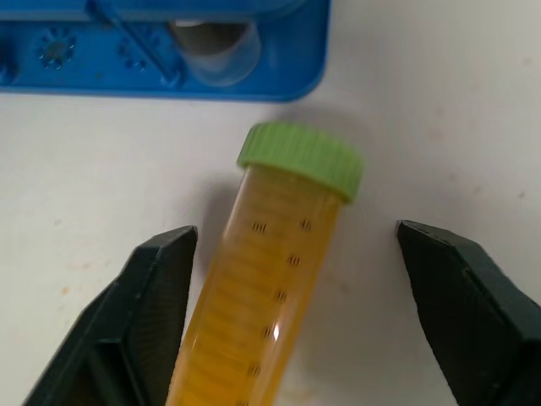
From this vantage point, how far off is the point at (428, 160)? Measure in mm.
105 mm.
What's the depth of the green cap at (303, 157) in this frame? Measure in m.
0.088 m.
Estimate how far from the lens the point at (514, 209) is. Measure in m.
0.099 m.
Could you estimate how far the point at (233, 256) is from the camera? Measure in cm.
9.1 cm.
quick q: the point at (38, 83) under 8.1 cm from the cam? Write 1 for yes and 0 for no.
0
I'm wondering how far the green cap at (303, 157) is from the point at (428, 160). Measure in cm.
4.5 cm.
